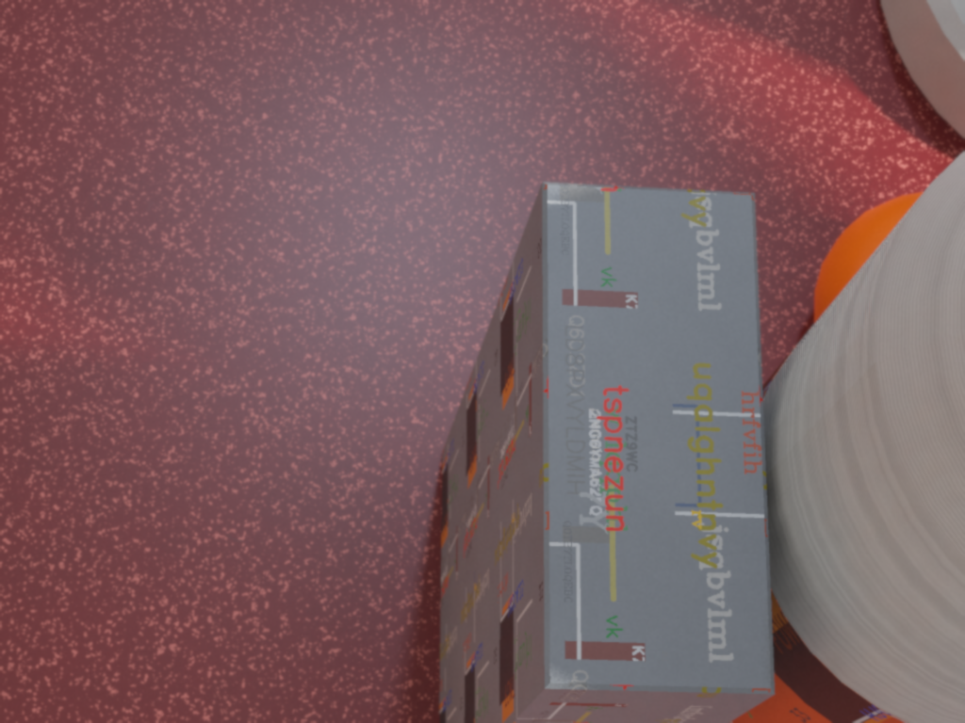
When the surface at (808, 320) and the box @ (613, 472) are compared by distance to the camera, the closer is the box @ (613, 472).
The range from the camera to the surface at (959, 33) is 54.3 centimetres.
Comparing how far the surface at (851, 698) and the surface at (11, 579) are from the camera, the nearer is the surface at (851, 698).
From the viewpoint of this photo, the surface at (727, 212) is 35.9 centimetres away.
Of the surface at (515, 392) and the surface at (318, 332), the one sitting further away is the surface at (318, 332).
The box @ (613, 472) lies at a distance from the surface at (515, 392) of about 4.5 centimetres.
